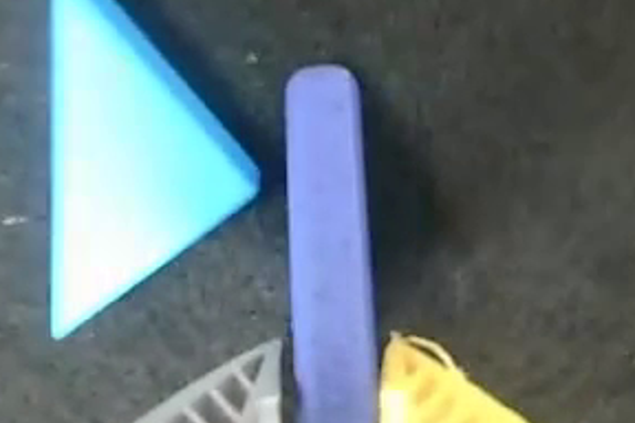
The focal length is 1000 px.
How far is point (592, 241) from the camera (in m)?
0.126
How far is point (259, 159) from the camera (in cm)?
12.6
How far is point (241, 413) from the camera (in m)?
0.111
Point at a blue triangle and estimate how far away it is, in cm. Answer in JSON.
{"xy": [148, 166], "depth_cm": 11.8}
